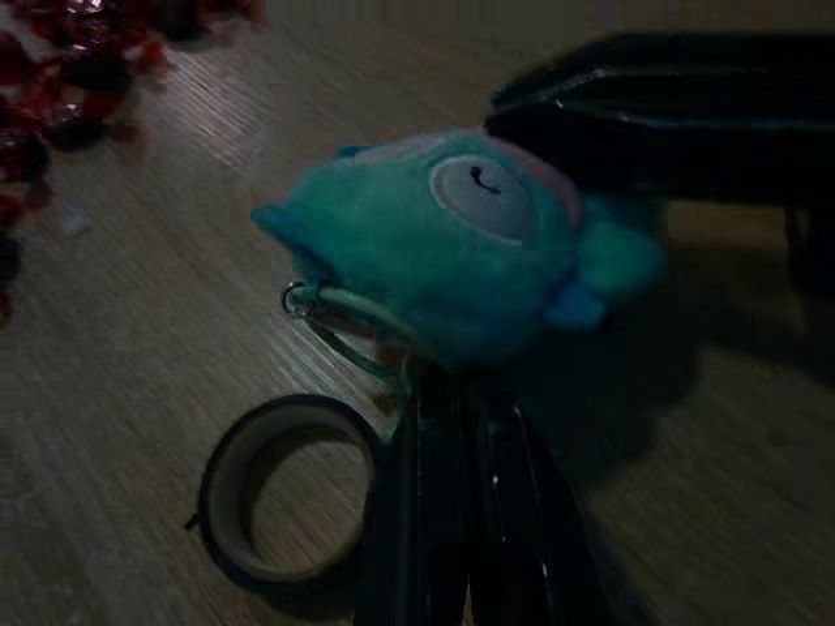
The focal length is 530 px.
Would the left-right distance between the tape roll and the plush start shrinking if the tape roll rolled toward the right of the picture? Answer: yes
If this photo were flipped left-to-right, would the plush appear to the left or right of the tape roll? Answer: left
